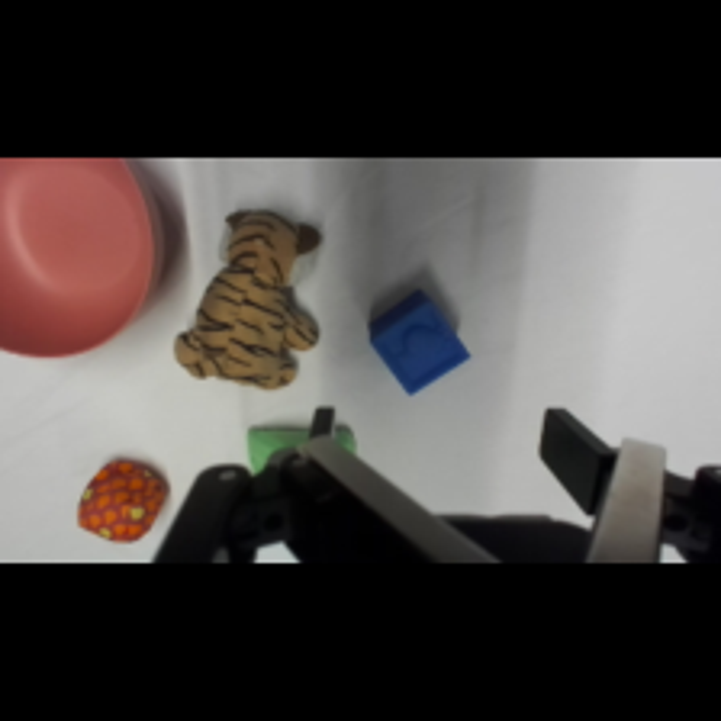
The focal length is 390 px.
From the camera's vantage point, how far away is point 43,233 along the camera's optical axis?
1.005ft

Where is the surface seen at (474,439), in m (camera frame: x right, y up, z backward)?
(0.108, -0.071, -0.374)

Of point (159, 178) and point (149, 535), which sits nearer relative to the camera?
point (159, 178)

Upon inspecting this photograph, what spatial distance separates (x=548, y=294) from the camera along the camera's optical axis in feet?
1.094

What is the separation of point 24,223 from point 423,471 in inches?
15.61

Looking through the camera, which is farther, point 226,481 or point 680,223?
point 680,223

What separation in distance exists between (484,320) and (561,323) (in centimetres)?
6.9

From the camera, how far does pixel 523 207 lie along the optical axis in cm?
31.1

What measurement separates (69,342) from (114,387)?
6.9cm

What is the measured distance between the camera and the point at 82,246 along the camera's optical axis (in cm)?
31.1

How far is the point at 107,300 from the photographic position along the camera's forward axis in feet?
1.048

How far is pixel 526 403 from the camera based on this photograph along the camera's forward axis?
36.4 centimetres

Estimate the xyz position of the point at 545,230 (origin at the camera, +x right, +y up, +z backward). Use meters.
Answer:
(0.150, 0.110, -0.317)

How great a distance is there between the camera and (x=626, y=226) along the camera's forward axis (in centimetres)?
31.8

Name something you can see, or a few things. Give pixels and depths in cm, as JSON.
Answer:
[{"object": "cube", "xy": [420, 339], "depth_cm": 28.9}]

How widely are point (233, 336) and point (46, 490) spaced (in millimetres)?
286

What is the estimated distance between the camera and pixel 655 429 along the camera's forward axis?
376mm

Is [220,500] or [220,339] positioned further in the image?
[220,339]
